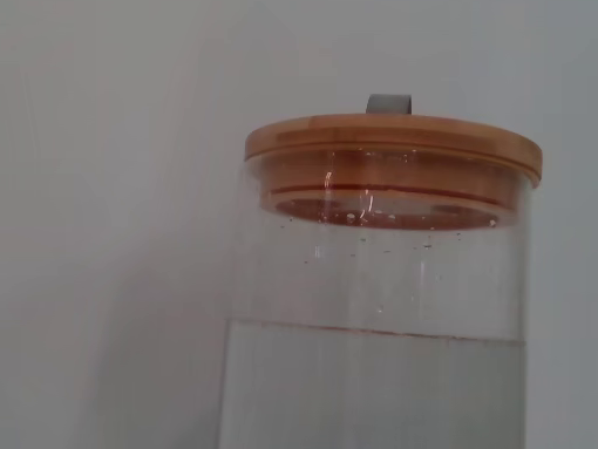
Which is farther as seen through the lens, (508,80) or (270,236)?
(508,80)

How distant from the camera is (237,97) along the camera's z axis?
1.492ft

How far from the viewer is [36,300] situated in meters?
0.408

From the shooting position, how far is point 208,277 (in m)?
0.432

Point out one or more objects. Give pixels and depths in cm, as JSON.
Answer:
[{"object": "wooden lid", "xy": [395, 144], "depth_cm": 29.5}, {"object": "jug", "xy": [376, 383], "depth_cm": 29.0}]

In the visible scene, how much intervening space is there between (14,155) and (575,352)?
1.217 ft

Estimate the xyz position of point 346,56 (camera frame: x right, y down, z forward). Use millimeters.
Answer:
(32, -112, 476)

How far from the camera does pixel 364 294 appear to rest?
297 mm

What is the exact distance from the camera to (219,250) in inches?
17.16

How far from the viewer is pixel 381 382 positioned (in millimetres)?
290

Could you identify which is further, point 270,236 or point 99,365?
point 99,365

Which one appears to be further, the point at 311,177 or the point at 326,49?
the point at 326,49

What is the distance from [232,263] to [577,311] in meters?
0.231

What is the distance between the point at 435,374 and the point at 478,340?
2.7cm

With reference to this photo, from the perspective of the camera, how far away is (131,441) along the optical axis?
0.407 metres

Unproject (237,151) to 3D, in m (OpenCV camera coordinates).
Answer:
(-0.039, -0.046, 0.449)

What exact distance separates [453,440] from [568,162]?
0.893ft

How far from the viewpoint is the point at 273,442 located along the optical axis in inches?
11.74
